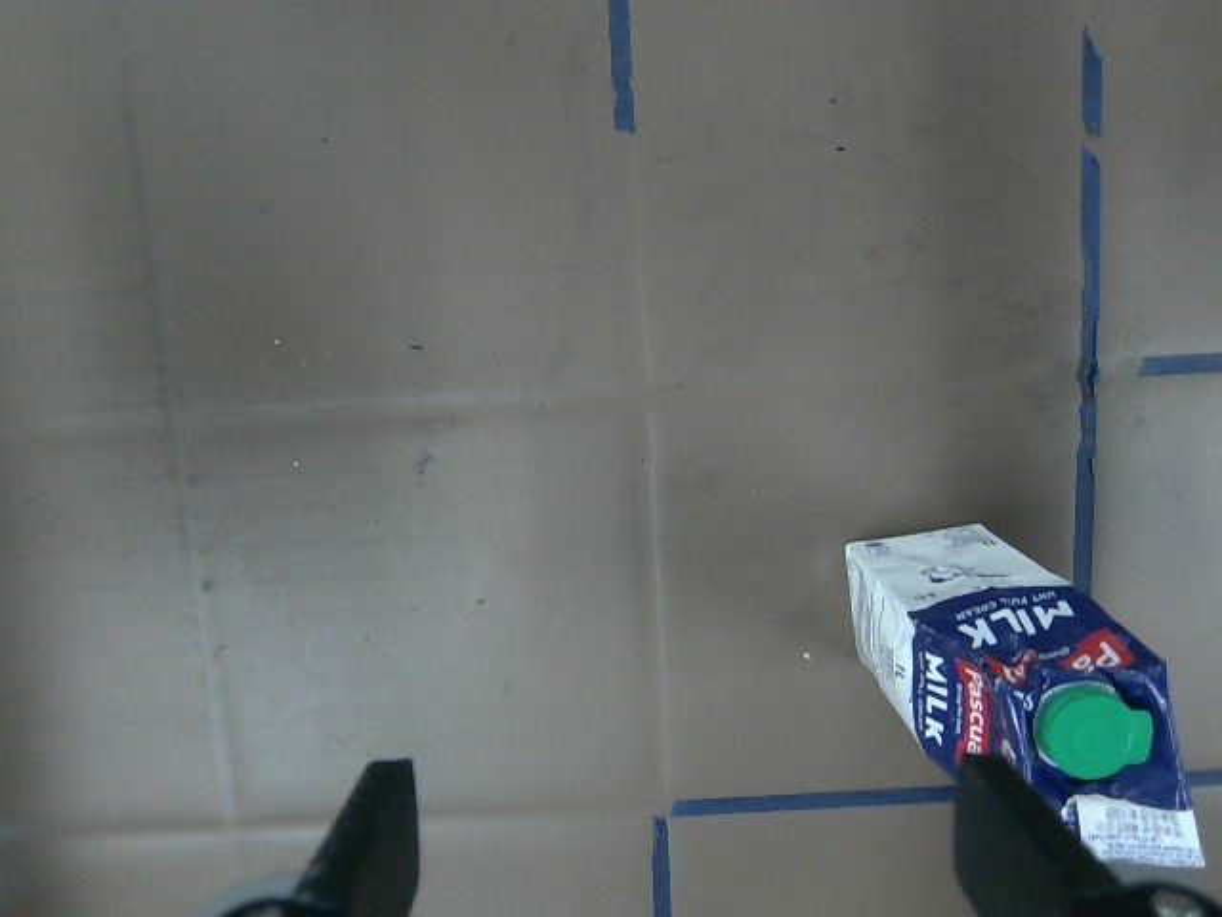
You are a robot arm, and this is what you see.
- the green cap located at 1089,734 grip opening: 0.038 m
